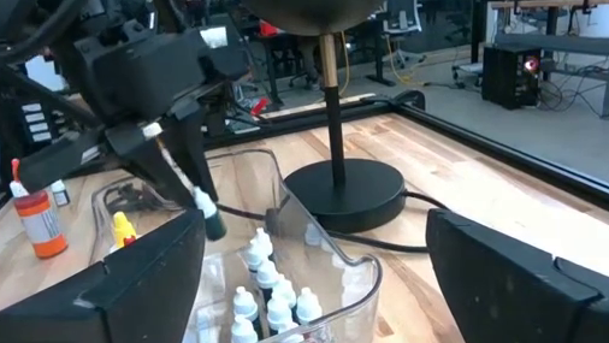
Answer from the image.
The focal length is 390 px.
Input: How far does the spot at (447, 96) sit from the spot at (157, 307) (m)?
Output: 4.149 metres
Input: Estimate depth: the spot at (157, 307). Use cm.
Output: 7.4 centimetres
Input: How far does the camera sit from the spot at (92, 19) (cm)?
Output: 25.4 centimetres
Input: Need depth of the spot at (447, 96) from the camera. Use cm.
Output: 389.4 centimetres
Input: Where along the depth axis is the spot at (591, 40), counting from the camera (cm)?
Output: 289.8 centimetres
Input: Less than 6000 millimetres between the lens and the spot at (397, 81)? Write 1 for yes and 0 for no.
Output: 1
